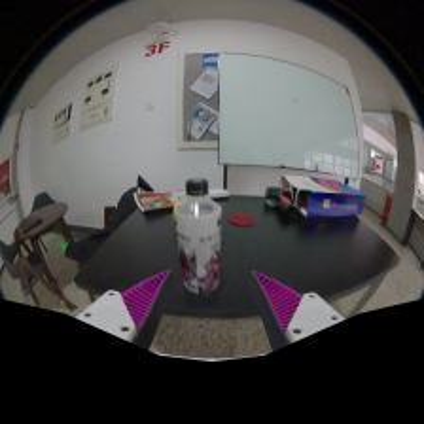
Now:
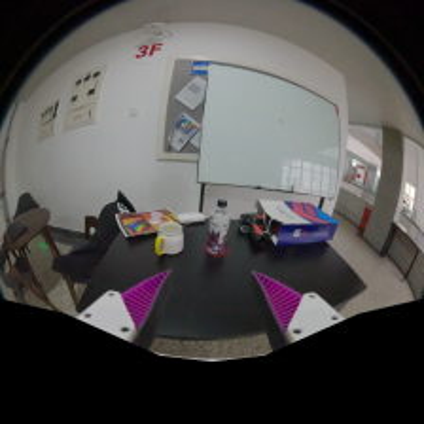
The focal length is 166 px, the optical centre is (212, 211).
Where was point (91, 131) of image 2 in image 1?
[109, 127]
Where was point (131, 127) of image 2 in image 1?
[149, 120]
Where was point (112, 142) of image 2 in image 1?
[131, 136]
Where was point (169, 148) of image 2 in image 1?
[189, 137]
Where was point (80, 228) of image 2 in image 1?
[100, 223]
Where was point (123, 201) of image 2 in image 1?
[144, 186]
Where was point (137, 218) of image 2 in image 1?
[156, 197]
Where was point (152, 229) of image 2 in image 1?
[172, 204]
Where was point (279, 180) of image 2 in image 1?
[301, 161]
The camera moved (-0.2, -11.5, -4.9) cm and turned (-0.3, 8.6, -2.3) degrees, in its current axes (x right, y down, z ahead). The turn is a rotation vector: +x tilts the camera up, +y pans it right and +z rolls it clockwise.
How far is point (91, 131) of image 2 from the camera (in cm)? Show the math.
Same point in image 1: (109, 127)
Lens distortion: too large to triangulate
Depth ≈ 116.6 cm
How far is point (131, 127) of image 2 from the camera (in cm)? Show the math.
Same point in image 1: (149, 120)
Lens distortion: too large to triangulate
Depth ≈ 123.5 cm
